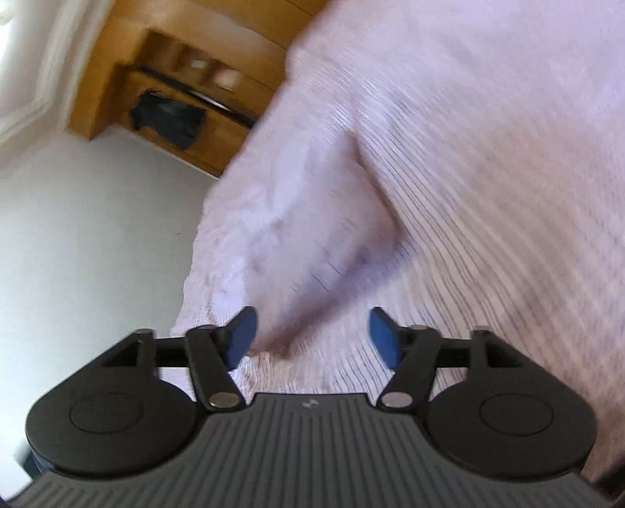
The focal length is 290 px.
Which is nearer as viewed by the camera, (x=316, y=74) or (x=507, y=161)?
(x=507, y=161)

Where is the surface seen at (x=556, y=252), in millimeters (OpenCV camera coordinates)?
(169, 2, 149)

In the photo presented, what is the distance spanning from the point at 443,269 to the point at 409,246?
57 mm

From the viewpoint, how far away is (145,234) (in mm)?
2503

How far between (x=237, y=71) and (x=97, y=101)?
176.2cm

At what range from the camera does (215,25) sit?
6.980 ft

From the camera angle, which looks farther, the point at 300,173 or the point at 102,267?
the point at 102,267

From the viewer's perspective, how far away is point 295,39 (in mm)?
2328

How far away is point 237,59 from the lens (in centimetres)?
241.1

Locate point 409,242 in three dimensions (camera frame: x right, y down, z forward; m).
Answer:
(0.105, -0.008, 0.301)

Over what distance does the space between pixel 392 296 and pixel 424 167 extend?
15.6cm

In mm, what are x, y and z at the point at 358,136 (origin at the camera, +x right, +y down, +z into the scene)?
(87, -212, 513)

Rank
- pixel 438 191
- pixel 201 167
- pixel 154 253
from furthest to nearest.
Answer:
1. pixel 201 167
2. pixel 154 253
3. pixel 438 191

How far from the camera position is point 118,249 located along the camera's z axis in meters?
2.191

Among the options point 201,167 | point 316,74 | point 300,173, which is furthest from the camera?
point 201,167

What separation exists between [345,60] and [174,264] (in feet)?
7.719

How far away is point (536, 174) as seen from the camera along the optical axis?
186 mm

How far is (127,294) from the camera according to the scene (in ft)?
6.577

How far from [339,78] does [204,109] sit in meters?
2.906

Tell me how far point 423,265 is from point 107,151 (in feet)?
12.767

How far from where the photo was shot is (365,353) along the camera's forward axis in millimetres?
291

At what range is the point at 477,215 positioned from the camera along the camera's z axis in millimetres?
232

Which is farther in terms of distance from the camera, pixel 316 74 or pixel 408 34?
pixel 316 74
